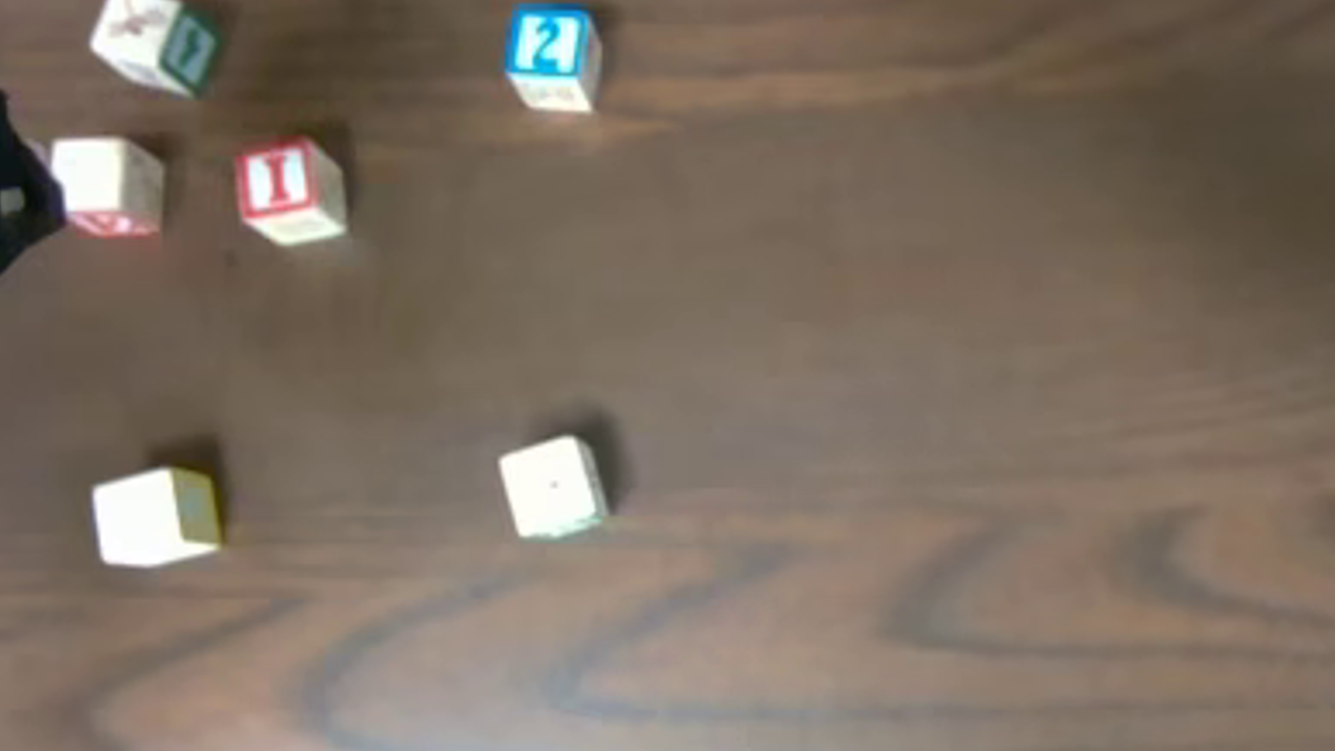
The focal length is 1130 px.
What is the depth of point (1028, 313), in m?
0.454
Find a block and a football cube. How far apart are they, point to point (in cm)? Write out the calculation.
Block: at (157, 527), depth ≈ 42.2 cm
Football cube: at (105, 171), depth ≈ 44.5 cm
Offset across the image ≈ 14.5 cm
Depth offset = 44.5 - 42.2 = 2.3 cm
Total distance = sqrt(offset across the image^2 + depth offset^2) = sqrt(14.5^2 + 2.3^2) = 14.7 cm
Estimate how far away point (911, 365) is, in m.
0.452
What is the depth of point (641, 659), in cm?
43.7
